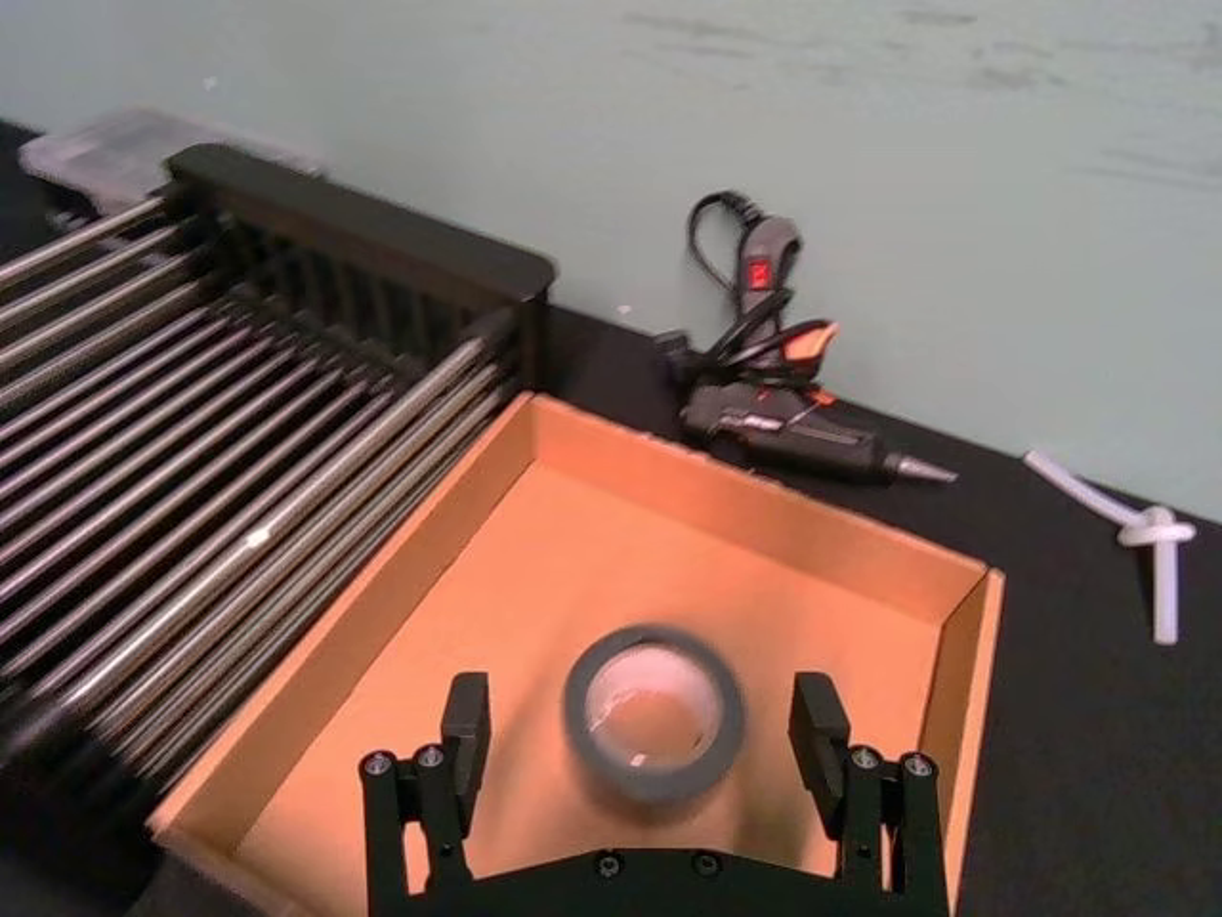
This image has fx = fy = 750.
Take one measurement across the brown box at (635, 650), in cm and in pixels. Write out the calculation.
Physical size ≈ 23.1 cm
Opposite edges: (285, 659), (993, 641)
Apparent size = √((993 - 285)² + (659 - 641)²) = 708 px
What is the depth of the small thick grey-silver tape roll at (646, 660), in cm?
24.2
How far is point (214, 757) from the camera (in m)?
0.212
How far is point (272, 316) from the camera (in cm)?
39.6
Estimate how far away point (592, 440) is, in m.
0.324
